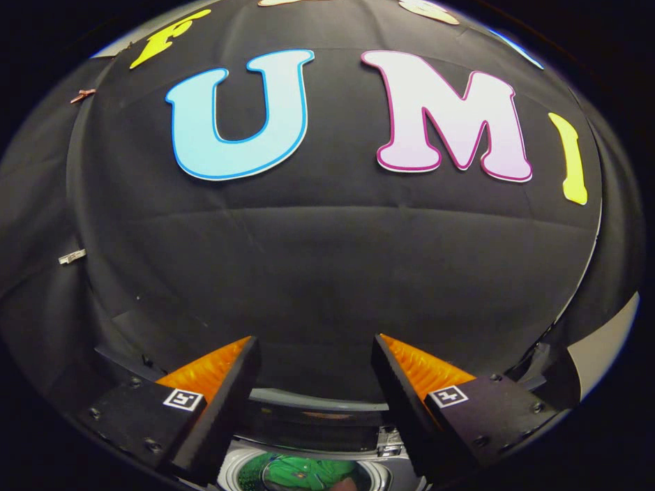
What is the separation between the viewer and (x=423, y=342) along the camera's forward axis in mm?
487

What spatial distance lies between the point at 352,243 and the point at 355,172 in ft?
0.473

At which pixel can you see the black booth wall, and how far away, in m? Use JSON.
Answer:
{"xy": [325, 276], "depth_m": 0.440}

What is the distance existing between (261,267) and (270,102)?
367 mm

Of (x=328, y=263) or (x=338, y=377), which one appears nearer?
(x=328, y=263)

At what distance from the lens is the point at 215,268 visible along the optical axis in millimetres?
452

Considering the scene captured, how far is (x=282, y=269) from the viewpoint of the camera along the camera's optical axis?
17.32 inches

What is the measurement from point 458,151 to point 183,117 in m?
0.539

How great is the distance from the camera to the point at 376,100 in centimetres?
31.0

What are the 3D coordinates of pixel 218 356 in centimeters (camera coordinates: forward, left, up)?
(11.1, 6.5, -7.6)

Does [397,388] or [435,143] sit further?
[435,143]

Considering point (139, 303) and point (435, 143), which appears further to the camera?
point (139, 303)

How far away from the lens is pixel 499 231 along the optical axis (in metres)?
0.372

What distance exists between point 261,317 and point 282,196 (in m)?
0.320

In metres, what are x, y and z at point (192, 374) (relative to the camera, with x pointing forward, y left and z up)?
(0.086, 0.070, -0.077)

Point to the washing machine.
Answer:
[311,467]

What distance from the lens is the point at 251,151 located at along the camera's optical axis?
1.174 ft

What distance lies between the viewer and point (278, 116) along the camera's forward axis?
332mm

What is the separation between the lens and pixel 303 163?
36.4 cm
